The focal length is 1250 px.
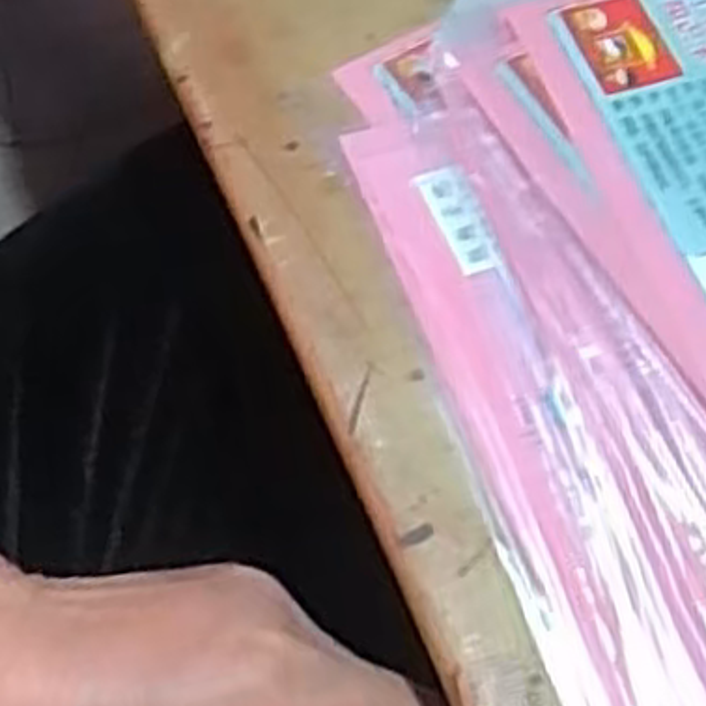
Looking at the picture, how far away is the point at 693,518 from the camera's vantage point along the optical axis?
29.1 centimetres

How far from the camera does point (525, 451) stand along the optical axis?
11.89 inches

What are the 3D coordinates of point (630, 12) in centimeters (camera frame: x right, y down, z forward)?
(8.0, -9.8, 35.7)

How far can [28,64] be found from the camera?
1257mm

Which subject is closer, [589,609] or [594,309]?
[589,609]

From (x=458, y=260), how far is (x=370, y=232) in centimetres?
2.4

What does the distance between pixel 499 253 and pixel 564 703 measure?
0.111 m

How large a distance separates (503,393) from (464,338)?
1.7cm

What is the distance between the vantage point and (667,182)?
1.082 feet

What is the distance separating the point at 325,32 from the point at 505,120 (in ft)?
0.199

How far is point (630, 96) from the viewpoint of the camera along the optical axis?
341mm

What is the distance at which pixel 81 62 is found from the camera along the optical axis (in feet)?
4.120

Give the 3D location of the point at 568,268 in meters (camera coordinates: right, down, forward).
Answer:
(0.055, -0.022, 0.323)

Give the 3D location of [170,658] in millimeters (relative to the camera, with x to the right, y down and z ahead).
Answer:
(-42, 70, 298)

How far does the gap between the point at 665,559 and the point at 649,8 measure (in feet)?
0.527

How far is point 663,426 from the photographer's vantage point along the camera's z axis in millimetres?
301

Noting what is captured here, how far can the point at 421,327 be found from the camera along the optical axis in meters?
0.315

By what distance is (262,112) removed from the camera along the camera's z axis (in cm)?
34.4

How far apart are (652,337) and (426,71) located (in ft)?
0.324
